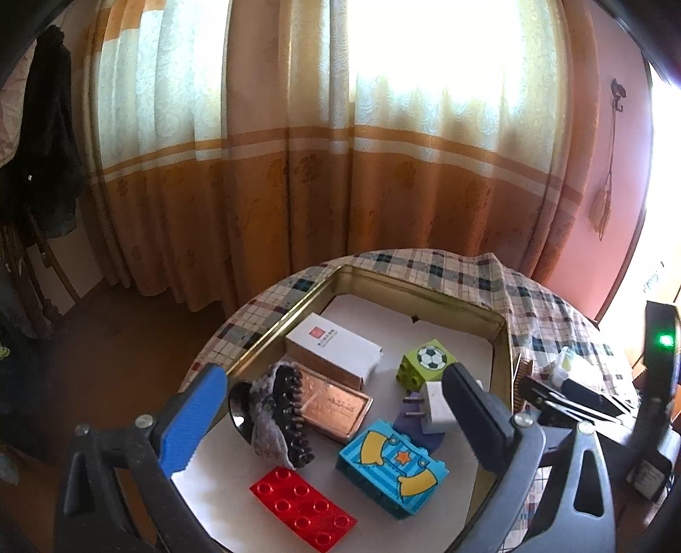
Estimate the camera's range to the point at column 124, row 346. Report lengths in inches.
36.7
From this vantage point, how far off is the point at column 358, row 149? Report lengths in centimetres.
54.8
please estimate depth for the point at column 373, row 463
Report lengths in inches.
5.1
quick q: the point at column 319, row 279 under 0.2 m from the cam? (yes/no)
No
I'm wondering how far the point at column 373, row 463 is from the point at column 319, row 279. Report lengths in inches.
9.6
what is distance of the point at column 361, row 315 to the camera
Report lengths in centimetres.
28.4
